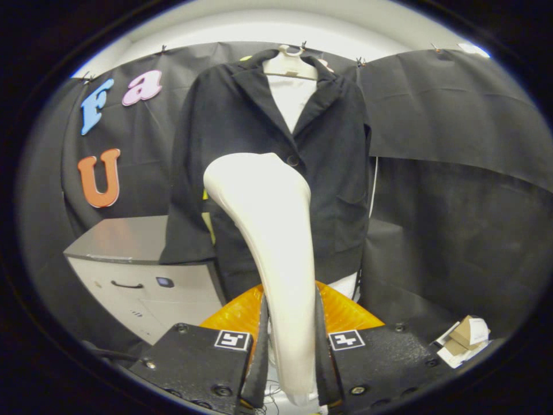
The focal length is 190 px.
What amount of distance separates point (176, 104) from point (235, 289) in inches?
32.11

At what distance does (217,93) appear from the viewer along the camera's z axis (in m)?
0.282

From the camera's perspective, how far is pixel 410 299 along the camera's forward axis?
72.5cm

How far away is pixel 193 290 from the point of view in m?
0.369

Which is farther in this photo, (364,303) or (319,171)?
(364,303)

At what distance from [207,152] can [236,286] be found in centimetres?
30.6

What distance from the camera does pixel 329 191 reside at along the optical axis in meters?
0.361

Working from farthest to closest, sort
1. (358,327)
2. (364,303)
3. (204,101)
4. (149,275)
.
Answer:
1. (364,303)
2. (149,275)
3. (204,101)
4. (358,327)

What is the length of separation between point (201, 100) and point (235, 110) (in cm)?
9.0

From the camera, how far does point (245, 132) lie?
301mm

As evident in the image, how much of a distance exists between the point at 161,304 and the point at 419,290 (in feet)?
3.661

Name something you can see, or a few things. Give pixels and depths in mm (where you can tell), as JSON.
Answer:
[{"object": "jacket", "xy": [324, 144], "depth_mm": 346}, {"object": "steamer", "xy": [266, 213]}]

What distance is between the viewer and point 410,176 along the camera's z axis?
73.4 cm

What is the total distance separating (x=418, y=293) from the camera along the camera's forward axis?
0.678 metres

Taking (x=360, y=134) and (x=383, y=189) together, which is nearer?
(x=360, y=134)

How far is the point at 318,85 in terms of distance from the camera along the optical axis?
1.056 ft

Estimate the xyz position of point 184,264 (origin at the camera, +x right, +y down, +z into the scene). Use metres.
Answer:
(-0.196, 0.134, 0.347)

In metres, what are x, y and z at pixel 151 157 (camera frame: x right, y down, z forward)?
(-0.535, -0.245, 0.645)
